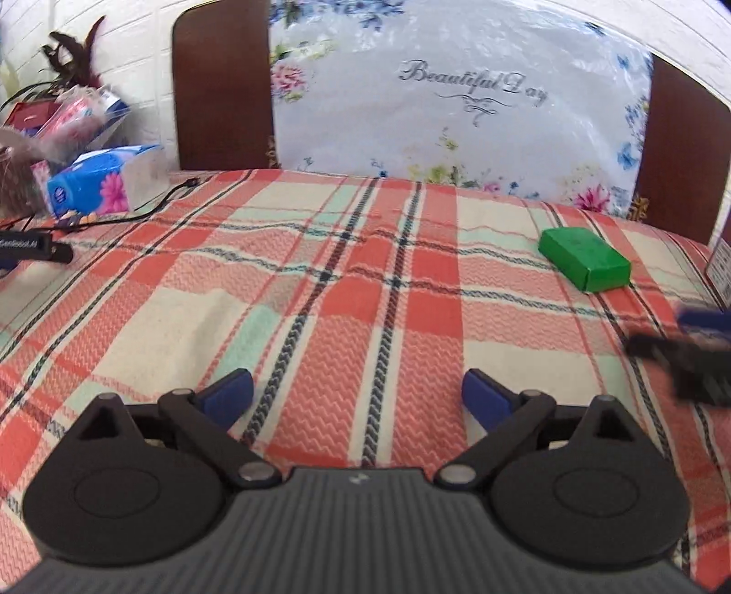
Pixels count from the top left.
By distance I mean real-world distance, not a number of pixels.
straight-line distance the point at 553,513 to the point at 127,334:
7.9 in
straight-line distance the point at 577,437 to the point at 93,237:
14.3 in
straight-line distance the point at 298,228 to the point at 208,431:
7.9 in
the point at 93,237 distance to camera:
9.8 in
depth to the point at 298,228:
10.0 in
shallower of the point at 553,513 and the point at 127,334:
the point at 553,513
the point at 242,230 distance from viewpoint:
10.0 in
